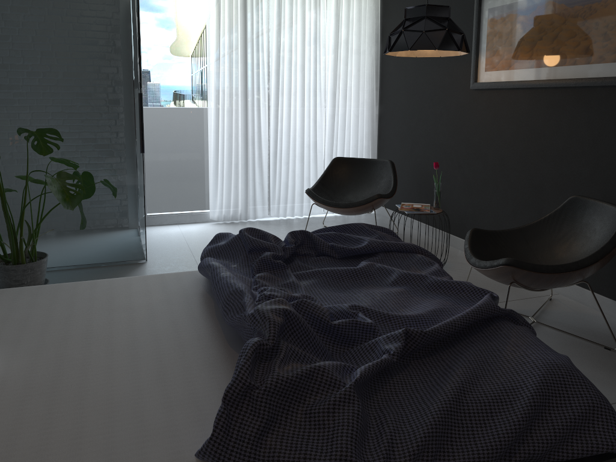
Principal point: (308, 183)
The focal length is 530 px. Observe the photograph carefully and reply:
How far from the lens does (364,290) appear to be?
1994 millimetres

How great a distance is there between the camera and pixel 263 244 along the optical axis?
7.36 ft

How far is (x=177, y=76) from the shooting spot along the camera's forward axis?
16.8 feet

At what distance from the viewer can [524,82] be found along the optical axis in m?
3.65

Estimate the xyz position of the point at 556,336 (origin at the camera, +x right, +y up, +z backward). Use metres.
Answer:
(1.33, -0.82, -2.84)

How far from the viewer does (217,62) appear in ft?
16.6

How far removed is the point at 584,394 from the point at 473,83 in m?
3.13

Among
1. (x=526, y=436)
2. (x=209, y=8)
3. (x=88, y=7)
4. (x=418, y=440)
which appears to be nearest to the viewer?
(x=418, y=440)

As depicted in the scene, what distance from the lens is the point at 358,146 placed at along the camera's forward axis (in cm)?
571

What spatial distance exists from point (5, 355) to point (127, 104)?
2476mm

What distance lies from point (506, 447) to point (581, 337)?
1.85 metres

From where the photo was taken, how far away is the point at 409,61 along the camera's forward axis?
5.13 meters

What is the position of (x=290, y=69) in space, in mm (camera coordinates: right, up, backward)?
(-178, 1144, -5329)

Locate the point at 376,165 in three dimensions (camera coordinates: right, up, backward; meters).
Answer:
(0.65, 0.18, -5.07)

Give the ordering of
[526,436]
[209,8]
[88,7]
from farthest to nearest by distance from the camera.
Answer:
1. [209,8]
2. [88,7]
3. [526,436]

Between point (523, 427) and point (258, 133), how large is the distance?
4.30 meters

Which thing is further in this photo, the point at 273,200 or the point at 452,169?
the point at 273,200

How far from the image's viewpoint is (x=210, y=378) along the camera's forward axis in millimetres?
1526

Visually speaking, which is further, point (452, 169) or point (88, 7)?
point (452, 169)

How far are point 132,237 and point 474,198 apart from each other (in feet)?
8.83

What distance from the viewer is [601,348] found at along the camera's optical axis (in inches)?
107

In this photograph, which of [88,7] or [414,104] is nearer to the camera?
[88,7]

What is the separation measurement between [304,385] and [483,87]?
3.32 meters
